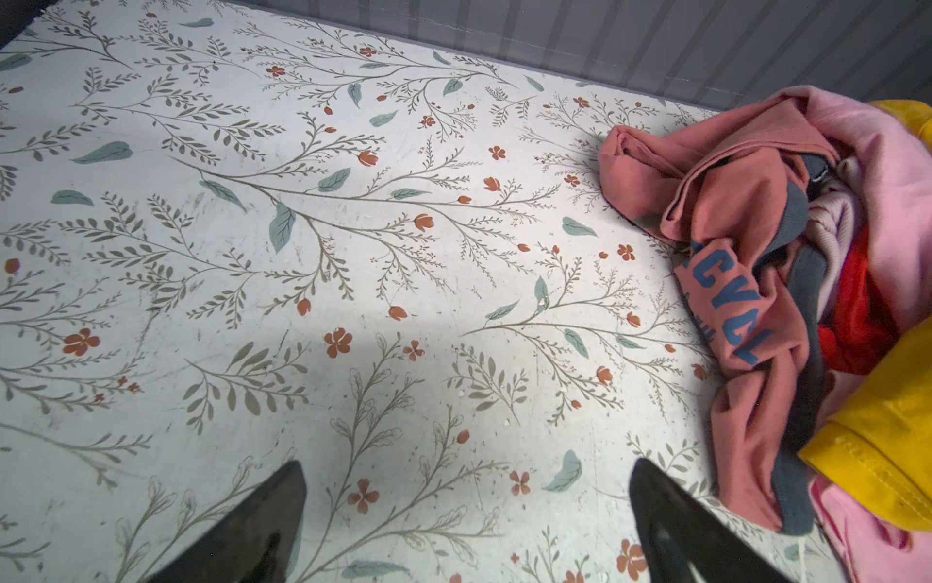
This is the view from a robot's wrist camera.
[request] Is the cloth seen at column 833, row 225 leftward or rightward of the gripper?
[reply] right
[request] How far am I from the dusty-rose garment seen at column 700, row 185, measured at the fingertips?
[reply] ~26.3 centimetres
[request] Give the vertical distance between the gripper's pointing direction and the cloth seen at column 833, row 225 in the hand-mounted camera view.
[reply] up: 2.7 centimetres
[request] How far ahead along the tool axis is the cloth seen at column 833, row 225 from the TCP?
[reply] ~14.9 centimetres
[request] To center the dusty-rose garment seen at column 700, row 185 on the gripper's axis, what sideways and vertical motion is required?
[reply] right: 17.9 centimetres, up: 4.4 centimetres
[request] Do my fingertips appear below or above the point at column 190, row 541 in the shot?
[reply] above
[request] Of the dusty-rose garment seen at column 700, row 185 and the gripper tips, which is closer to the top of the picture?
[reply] the dusty-rose garment seen at column 700, row 185
